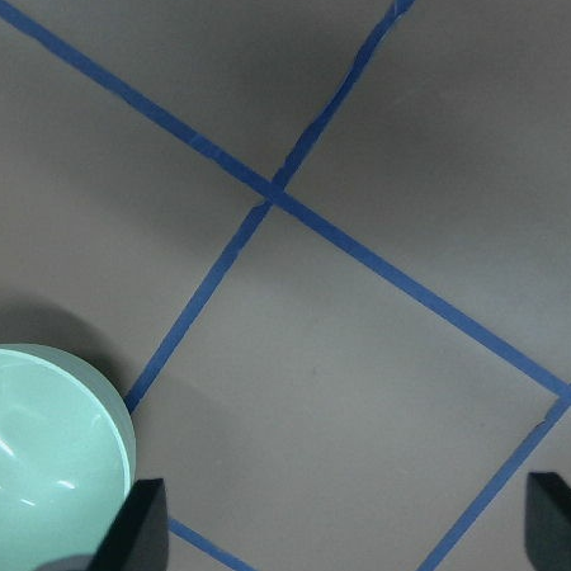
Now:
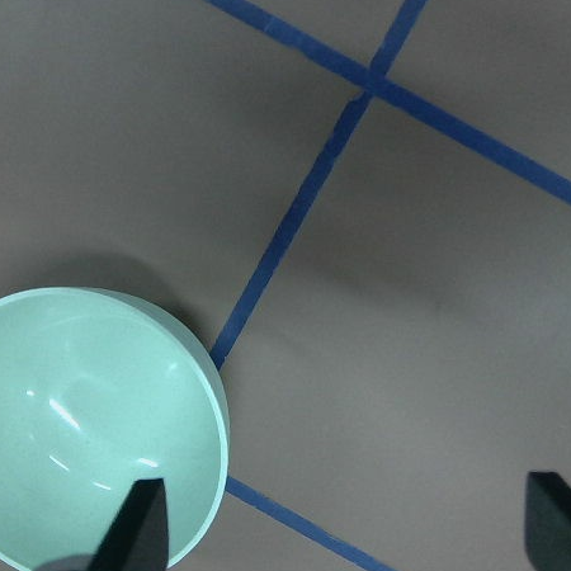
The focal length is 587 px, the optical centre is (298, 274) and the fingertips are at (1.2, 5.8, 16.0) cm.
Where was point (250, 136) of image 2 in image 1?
[171, 227]
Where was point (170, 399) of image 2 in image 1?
[90, 431]
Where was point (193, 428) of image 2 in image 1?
[107, 457]
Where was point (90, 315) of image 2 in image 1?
[24, 363]
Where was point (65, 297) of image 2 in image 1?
[1, 355]
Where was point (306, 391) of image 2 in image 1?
[205, 430]
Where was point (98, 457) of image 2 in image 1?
[26, 478]
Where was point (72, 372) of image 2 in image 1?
[8, 406]
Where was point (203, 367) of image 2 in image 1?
[113, 414]
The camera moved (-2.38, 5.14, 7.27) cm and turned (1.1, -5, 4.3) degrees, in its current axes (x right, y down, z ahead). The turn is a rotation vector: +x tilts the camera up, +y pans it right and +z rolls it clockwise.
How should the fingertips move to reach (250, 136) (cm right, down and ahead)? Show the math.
Same point in image 1: (171, 227)
Lens distortion: small
Without the rotation = (171, 227) rotated by (-1.1, 5, -4.3) degrees = (221, 247)
Shift in y = 247 − 136 = 111 px
Pixels from centre = 247 − 274 = -27 px
Depth = (focal length × move down − pixels from centre × move ahead) ÷ shift = (587 × 5.14 − (-27) × 7.27) ÷ 111 = (3017.18 − (-196.29)) ÷ 111 = 3213.47 ÷ 111 = 29.0 cm
Right of the camera = (x − centre x) × depth ÷ focal length = (250 − 298) × 29.0 ÷ 587 = -2.4 cm
Down from the camera = (y − centre y) × depth ÷ focal length = (136 − 274) × 29.0 ÷ 587 = -6.8 cm
Offset = (right, down, depth) − fingertips = (-2.4, -6.8, 29.0) − (1.2, 5.8, 16.0) = (-3.6, -12.6, 13.0) cm
Between the fingers? no
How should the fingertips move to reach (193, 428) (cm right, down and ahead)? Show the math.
Same point in image 1: (107, 457)
Lens distortion: small
Without the rotation = (107, 457) rotated by (-1.1, 5, -4.3) degrees = (175, 477)
Shift in y = 477 − 428 = 49 px
Pixels from centre = 477 − 274 = 203 px
Depth = (focal length × move down − pixels from centre × move ahead) ÷ shift = (587 × 5.14 − 203 × 7.27) ÷ 49 = (3017.18 − 1475.81) ÷ 49 = 1541.37 ÷ 49 = 31.5 cm
Right of the camera = (x − centre x) × depth ÷ focal length = (193 − 298) × 31.5 ÷ 587 = -5.6 cm
Down from the camera = (y − centre y) × depth ÷ focal length = (428 − 274) × 31.5 ÷ 587 = 8.3 cm
Offset = (right, down, depth) − fingertips = (-5.6, 8.3, 31.5) − (1.2, 5.8, 16.0) = (-6.8, 2.5, 15.5) cm
Between the fingers? no
